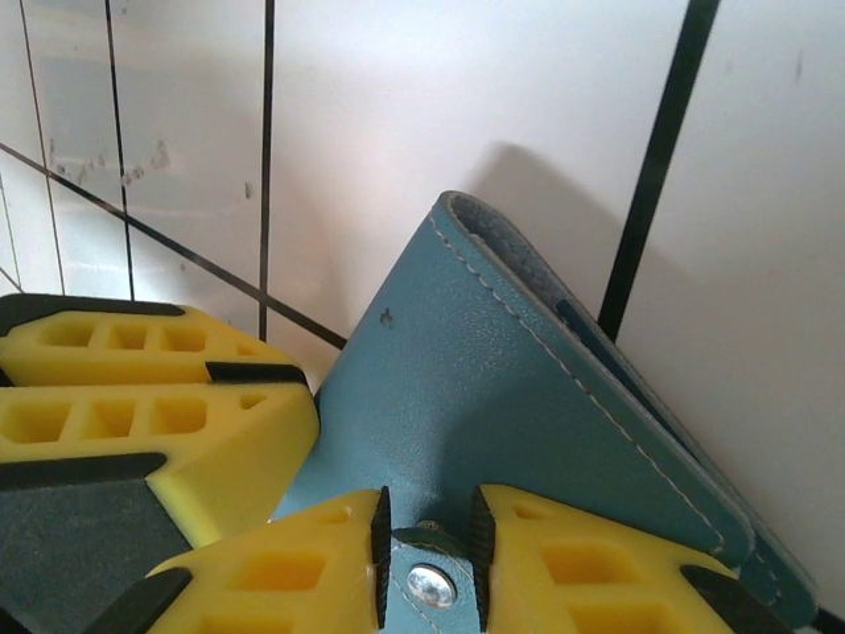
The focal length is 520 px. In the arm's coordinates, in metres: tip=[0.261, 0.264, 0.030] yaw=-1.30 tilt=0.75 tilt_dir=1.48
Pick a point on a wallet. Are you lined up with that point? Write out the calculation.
Wallet: at (515, 383)
Going straight down, the gripper lands at: (445, 507)
Offset right in the picture ≈ 0.014 m
Offset up in the picture ≈ 0.027 m
Picture right, in the arm's axes = (cos(yaw), sin(yaw)) = (cos(-1.30), sin(-1.30)) = (0.267, -0.964)
Picture up, in the arm's axes = (-sin(yaw), cos(yaw)) = (0.964, 0.267)
Move = offset right · picture right + offset up · picture up = 0.014 · (0.267, -0.964) + 0.027 · (0.964, 0.267) = (0.030, -0.006) m
Goal = tip + move = (0.261, 0.264) + (0.030, -0.006) = (0.291, 0.258) m
Distance to move = √(0.030² + (-0.006)²) = 0.031 m
Lined up (within 0.02 m)? 0.031 ≥ 0.02, so no
